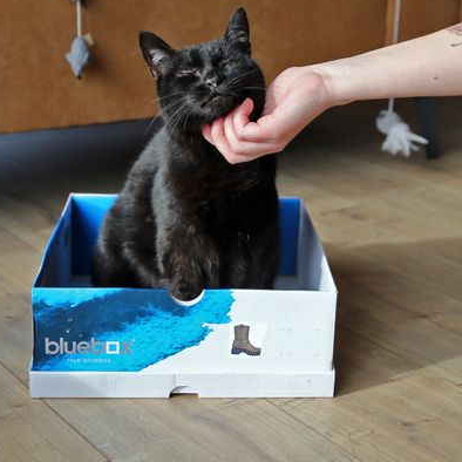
1. The spot at pixel (4, 104) is how far from the cardboard box at (175, 328) (m)?
0.6
2. distance the spot at pixel (60, 375) and the spot at pixel (194, 226)
I need it in m.
0.2
3. What's the range from the camera to the cardboard box at (175, 328) (m)?
1.6
4. Estimate the depth separation of the spot at pixel (4, 104) relative to the spot at pixel (213, 210). I need it in m.
0.4
5. Quick one: depth of the spot at pixel (60, 375) (m)?
1.6
6. what depth is the spot at pixel (194, 226) at
I need it in m.
1.7
